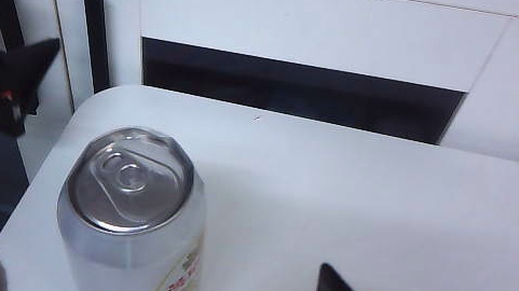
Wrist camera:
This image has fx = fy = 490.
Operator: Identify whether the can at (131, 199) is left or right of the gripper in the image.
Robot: left
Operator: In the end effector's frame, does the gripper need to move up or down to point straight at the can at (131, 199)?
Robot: down
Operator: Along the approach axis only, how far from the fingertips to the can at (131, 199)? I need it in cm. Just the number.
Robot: 7.9
